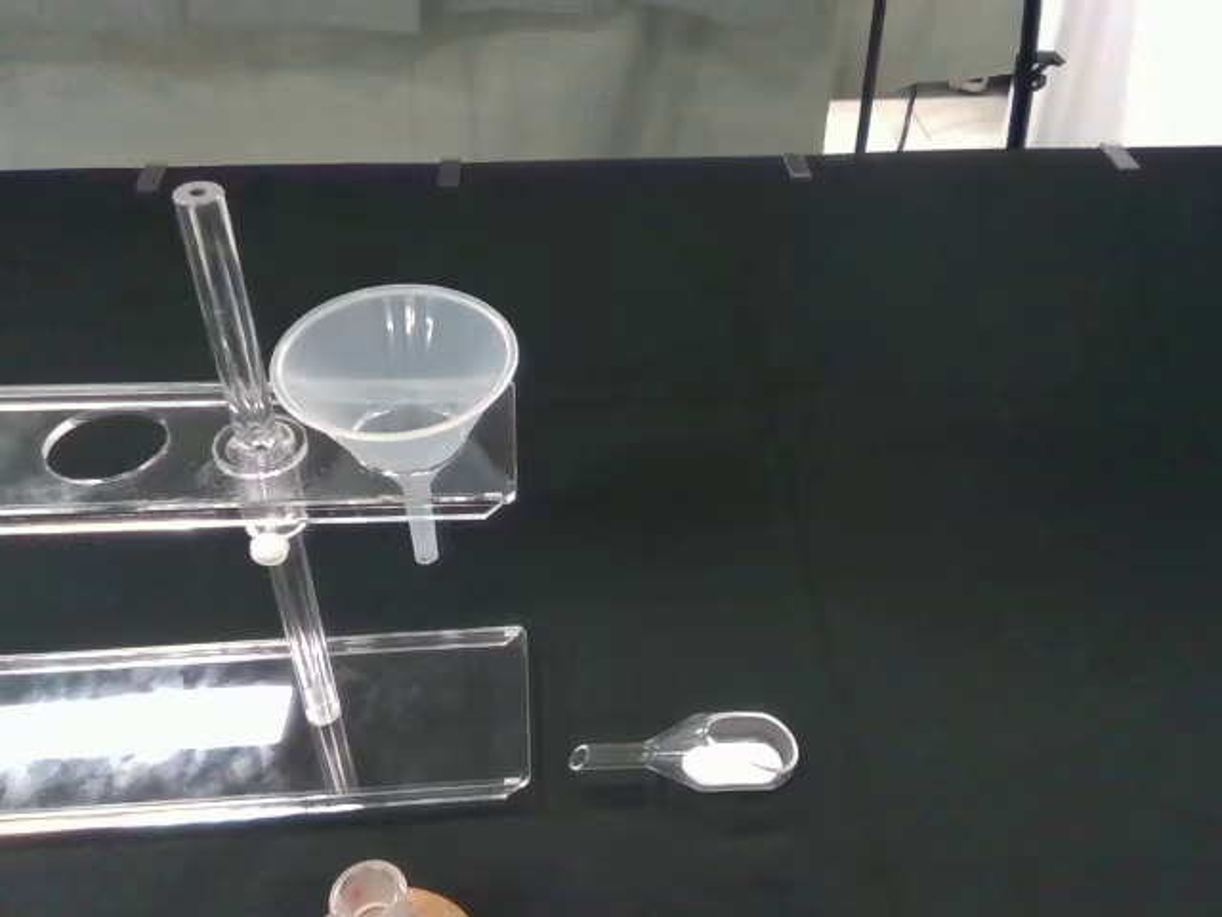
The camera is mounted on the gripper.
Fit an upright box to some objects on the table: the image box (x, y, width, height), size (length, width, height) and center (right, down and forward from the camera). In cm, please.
1. clear glass scoop: [569, 711, 229, 82]; [10.4, 3.0, 1.6]; [3.4, 13.9, 55.1] cm

